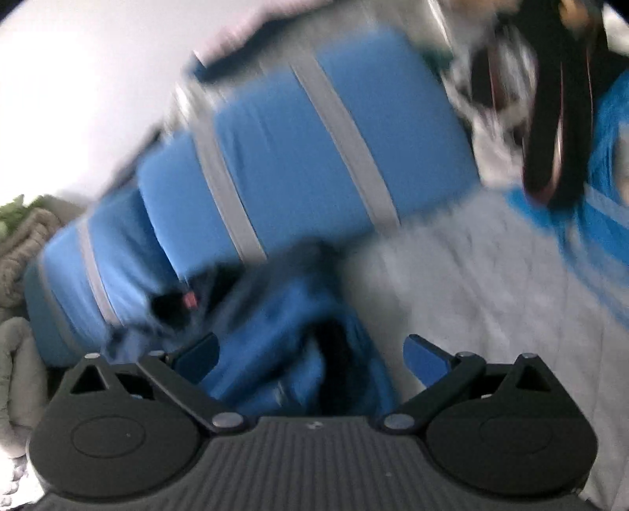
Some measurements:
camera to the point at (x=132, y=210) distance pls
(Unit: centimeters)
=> 50.7
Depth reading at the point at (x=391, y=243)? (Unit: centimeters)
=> 40.0
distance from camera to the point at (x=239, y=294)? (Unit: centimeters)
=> 37.6
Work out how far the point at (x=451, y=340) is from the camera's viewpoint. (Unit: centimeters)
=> 23.8
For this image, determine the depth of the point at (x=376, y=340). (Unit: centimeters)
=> 28.6
